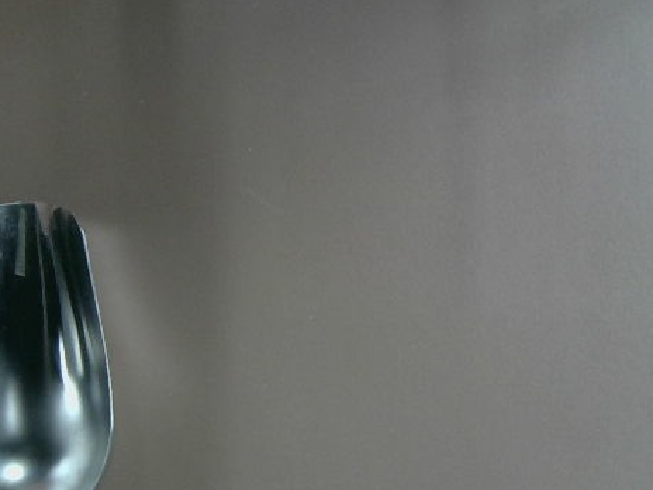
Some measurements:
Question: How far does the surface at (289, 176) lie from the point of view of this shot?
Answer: About 0.315 metres

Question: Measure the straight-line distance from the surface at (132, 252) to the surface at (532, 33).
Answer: About 0.219 metres

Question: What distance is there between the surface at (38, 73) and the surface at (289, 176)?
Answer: About 0.125 metres

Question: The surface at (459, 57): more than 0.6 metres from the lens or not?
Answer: No

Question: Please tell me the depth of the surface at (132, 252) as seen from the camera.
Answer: About 0.318 metres

